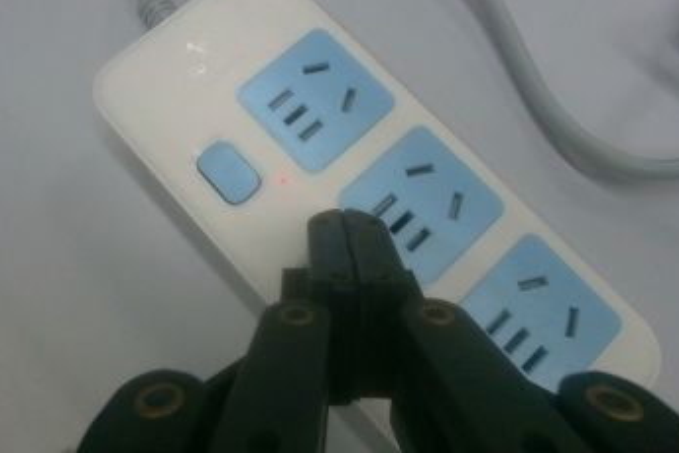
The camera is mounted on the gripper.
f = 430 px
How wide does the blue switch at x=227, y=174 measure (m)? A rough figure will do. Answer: About 0.01 metres.
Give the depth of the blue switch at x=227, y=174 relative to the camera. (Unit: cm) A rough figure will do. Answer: About 12 centimetres.
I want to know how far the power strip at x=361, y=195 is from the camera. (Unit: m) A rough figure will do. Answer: About 0.12 metres.
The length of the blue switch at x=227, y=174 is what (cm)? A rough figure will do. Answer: About 2 centimetres.
